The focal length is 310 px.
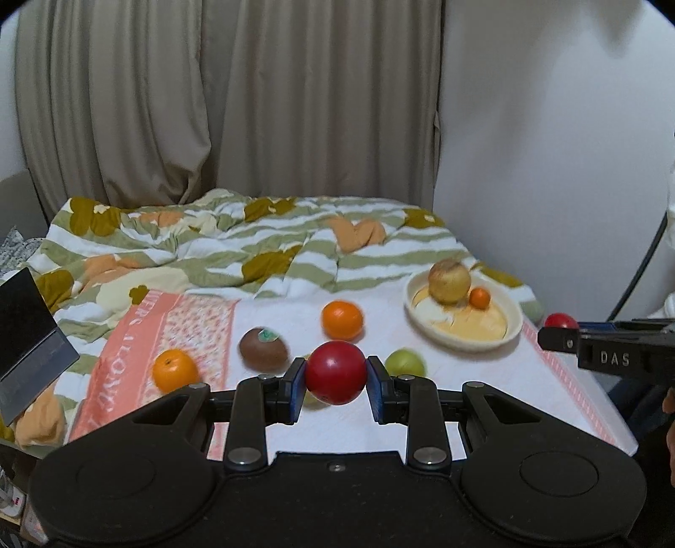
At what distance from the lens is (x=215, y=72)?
3.518ft

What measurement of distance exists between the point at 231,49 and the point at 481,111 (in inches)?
43.32

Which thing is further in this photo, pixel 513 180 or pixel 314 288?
pixel 513 180

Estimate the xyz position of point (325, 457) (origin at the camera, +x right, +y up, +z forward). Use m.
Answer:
(-0.003, -0.036, 0.063)

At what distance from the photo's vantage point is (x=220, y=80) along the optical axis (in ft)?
3.617

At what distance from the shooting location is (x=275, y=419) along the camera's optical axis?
108 mm

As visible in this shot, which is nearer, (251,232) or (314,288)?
(314,288)

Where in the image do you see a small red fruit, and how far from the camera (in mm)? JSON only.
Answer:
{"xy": [336, 372], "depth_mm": 136}

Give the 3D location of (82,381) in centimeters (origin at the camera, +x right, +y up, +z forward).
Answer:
(-57.3, -19.5, 51.2)

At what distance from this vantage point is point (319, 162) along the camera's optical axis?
1438mm

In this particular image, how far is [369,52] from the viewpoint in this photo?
44.18 inches

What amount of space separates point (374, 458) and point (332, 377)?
0.074 meters

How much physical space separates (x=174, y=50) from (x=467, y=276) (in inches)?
54.59

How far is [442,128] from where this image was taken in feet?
4.295

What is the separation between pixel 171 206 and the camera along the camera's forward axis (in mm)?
1256

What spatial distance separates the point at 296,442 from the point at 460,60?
59.43 inches

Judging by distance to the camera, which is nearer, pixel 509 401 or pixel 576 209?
pixel 509 401

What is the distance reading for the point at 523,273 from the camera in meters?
0.978
